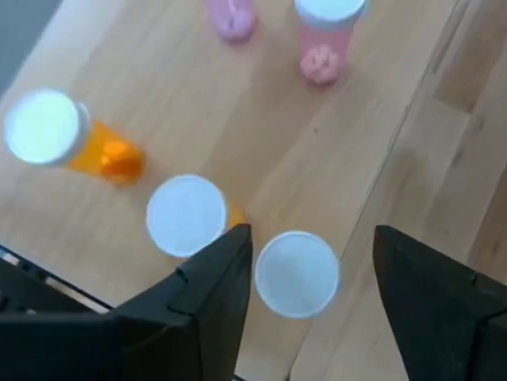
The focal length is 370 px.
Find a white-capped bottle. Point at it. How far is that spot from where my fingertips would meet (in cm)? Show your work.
Where the fingertips would meet: at (320, 243), depth ≈ 11.0 cm
White-capped bottle: at (295, 273), depth ≈ 11.3 cm
Forward = object depth − fingertip depth = 11.3 − 11.0 = 0.3 cm
Right of the fingertips ≈ -0.7 cm
Down from the fingertips ≈ 1.0 cm
Total distance = √(forward² + right² + down²) = √(0.3² + (-0.7)² + 1.0²) = 1.3 cm
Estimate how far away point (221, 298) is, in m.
0.070
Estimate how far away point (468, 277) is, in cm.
7.3
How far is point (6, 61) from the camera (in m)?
1.294
